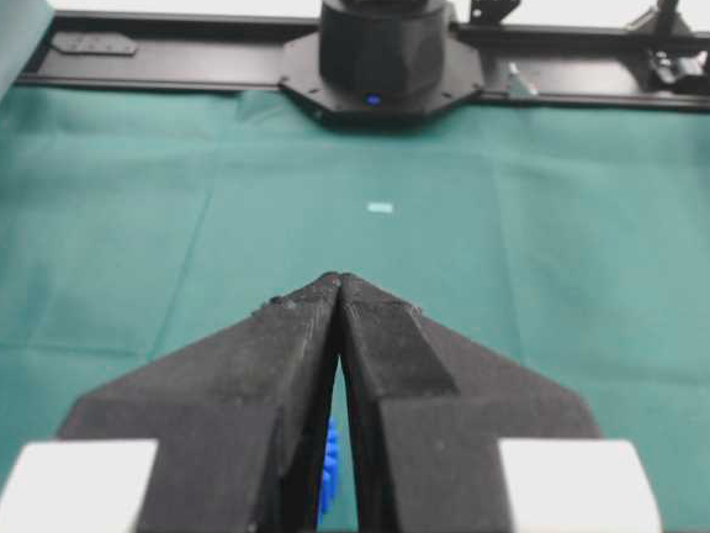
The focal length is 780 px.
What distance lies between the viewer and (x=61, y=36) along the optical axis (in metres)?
0.841

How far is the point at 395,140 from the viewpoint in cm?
71.2

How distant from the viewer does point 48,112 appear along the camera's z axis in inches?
27.75

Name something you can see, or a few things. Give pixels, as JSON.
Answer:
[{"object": "gear", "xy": [328, 471]}]

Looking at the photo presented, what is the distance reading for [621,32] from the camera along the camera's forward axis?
2.920 feet

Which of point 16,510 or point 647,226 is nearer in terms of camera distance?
point 16,510

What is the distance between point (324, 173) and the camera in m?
0.663

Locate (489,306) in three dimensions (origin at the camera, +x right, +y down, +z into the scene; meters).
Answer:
(0.094, 0.028, 0.548)

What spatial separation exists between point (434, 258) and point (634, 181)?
0.209m

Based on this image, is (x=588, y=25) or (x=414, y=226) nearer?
(x=414, y=226)

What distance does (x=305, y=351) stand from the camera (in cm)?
8.1

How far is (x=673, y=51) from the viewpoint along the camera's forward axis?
876mm

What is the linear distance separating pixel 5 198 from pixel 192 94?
222mm

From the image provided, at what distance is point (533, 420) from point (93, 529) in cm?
3.3

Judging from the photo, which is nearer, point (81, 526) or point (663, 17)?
point (81, 526)

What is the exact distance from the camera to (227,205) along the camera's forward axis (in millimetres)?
621

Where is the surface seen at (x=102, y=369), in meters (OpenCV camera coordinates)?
(-0.158, 0.065, 0.487)

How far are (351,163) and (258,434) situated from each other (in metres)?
0.627
